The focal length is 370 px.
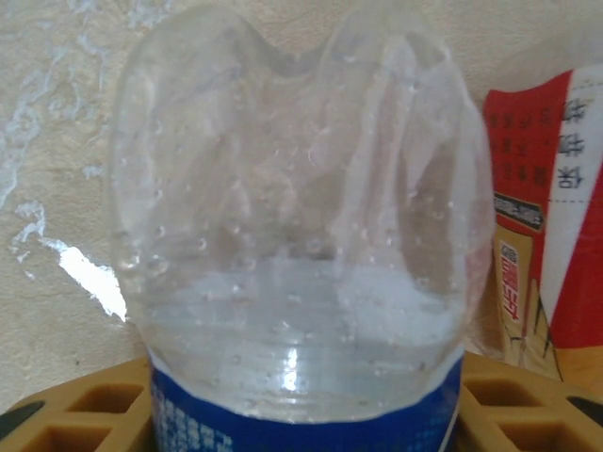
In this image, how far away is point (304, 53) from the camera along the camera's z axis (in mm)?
96

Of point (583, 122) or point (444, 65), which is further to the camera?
point (444, 65)

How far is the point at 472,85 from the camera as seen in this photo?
10.5 centimetres

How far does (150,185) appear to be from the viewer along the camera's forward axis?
0.289ft

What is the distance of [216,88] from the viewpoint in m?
0.09

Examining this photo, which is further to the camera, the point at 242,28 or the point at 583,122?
the point at 242,28

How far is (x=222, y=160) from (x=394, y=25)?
59 millimetres

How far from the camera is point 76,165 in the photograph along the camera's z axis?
3.56 inches

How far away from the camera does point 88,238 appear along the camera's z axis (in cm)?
9.3

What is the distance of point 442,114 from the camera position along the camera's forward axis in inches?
3.98

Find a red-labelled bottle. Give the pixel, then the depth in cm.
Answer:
[546,216], 7.6 cm

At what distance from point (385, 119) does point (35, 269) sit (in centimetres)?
9.8

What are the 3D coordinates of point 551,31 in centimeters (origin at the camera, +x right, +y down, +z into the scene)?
(7.5, -5.7, 10.7)

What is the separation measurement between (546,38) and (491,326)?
89 mm

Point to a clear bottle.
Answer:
[301,235]

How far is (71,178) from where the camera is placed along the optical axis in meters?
0.09

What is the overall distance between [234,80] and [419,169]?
5.4 centimetres

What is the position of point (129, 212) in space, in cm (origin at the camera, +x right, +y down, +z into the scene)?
(-4.1, -0.3, 9.0)
